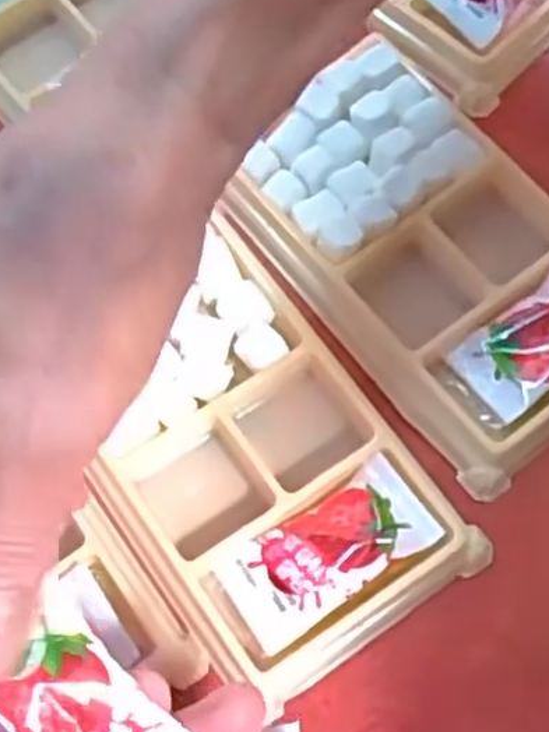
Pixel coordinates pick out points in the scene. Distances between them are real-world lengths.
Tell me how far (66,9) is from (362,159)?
0.11m

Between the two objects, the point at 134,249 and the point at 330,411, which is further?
the point at 330,411

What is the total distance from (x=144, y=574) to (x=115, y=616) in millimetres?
14

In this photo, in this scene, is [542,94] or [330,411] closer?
[330,411]

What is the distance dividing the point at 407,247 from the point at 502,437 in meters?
0.07

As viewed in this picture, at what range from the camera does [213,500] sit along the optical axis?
257 mm

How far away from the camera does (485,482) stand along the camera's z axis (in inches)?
10.17

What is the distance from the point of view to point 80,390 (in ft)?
0.51

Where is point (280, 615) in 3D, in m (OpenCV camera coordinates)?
(0.001, 0.064, 0.237)

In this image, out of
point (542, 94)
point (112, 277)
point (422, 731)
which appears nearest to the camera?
point (112, 277)

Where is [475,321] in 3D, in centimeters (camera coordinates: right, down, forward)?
(5.7, -1.2, 27.1)

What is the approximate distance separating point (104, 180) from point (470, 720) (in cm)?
17.1

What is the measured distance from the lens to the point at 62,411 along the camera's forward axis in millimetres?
154

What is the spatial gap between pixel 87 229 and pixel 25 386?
0.03m

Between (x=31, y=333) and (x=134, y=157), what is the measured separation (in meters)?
0.03

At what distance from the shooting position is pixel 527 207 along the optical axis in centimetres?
29.2

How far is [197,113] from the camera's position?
0.15 m

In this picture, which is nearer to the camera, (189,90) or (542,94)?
(189,90)

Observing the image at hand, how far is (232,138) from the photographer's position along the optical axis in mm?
165

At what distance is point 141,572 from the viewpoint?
9.51 inches

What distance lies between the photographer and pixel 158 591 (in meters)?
0.24

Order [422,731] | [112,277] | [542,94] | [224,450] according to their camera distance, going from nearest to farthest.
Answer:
[112,277] < [422,731] < [224,450] < [542,94]

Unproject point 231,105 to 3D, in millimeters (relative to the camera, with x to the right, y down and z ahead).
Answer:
(-8, -44, 163)
